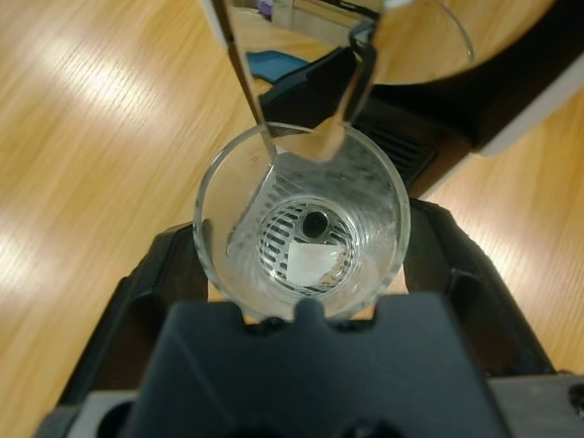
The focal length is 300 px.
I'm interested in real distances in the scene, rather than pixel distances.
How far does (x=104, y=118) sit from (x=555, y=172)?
1.102ft

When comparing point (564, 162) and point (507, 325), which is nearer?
point (507, 325)

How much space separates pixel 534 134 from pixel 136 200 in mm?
294

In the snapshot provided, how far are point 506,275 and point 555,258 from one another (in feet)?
0.119

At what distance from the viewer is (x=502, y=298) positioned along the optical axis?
0.232 ft

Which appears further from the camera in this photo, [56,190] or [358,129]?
[56,190]

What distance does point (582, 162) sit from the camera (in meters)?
0.207

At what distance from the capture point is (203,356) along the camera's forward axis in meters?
0.048

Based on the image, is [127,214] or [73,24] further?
[73,24]

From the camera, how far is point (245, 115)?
23.4 centimetres

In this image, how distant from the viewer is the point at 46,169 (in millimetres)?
234

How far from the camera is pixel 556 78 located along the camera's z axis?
0.061m

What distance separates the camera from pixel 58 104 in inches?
9.76

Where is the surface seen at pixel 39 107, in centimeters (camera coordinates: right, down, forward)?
(-20.0, -8.8, 24.9)

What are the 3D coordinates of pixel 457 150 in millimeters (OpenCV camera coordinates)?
(53, -22, 95)

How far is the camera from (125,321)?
74 mm

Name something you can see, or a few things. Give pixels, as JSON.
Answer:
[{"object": "slotted drip grate", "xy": [308, 239]}]

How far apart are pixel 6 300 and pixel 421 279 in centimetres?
26.9
